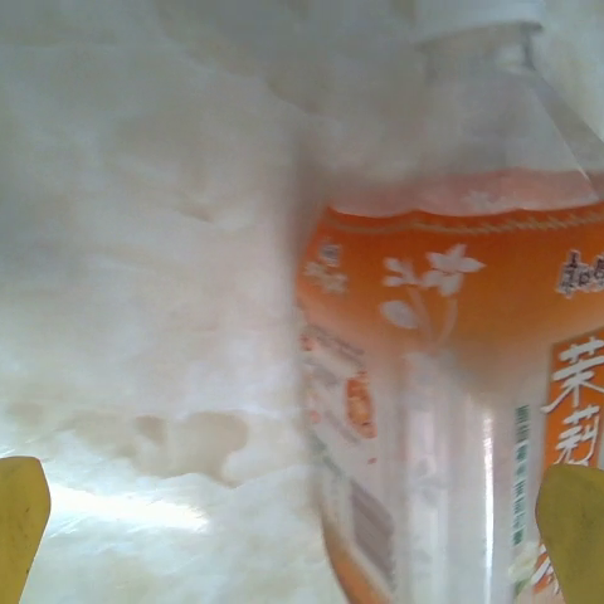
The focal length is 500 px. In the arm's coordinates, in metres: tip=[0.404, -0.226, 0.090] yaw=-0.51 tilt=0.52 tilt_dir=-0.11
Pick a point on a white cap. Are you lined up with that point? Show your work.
White cap: pixel (436, 24)
Where the gripper would land: (183, 360)
Offset right in the picture ≈ 0.090 m
Offset up in the picture ≈ 0.107 m
Picture right, in the arm's axes = (cos(yaw), sin(yaw)) = (cos(-0.51), sin(-0.51)) = (0.873, -0.488)
Picture up, in the arm's axes = (-sin(yaw), cos(yaw)) = (0.488, 0.873)
Move = offset right × picture right + offset up × picture up = 0.090 × (0.873, -0.488) + 0.107 × (0.488, 0.873) = (0.131, 0.049) m
Target = tip + move = (0.404, -0.226) + (0.131, 0.049) = (0.535, -0.177) m
Length of the move = √(0.131² + 0.049²) = 0.140 m
Lined up (within 0.02 m)? 0.140 ≥ 0.02, so no
